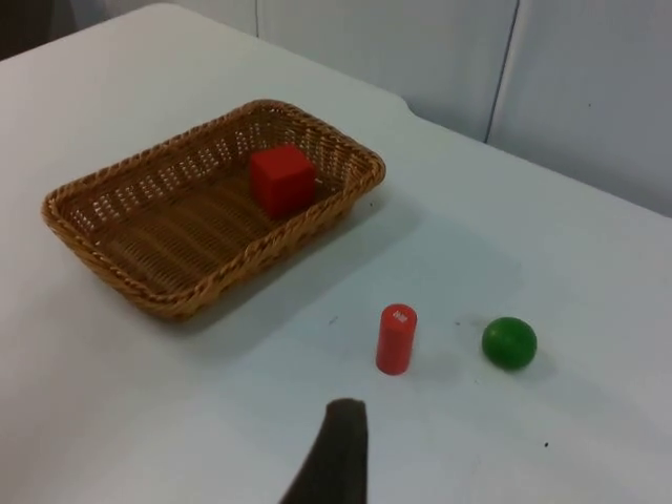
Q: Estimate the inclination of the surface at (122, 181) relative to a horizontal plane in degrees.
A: 77
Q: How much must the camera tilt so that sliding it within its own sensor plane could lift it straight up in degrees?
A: 42
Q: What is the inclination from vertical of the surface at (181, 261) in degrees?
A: 89
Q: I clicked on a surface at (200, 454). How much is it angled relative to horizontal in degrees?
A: 0
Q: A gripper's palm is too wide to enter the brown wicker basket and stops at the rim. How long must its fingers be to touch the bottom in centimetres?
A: 5.5
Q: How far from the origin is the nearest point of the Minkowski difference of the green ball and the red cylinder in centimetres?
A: 6.3
